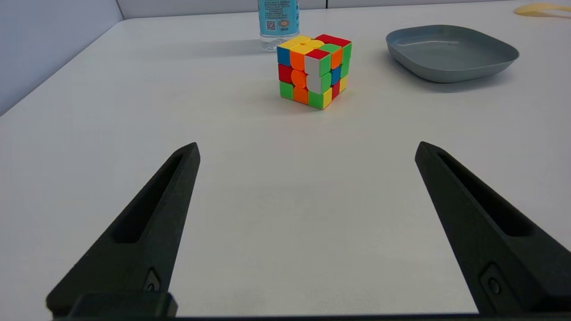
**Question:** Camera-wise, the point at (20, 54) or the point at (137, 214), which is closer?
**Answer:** The point at (137, 214)

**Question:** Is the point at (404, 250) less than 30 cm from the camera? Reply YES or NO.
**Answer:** YES

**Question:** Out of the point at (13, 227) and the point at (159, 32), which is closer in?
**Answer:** The point at (13, 227)

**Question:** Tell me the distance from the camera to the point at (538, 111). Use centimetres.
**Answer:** Around 28.9 cm

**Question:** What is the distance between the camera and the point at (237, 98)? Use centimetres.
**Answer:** Around 33.1 cm

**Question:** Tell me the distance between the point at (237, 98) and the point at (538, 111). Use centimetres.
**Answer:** Around 31.6 cm

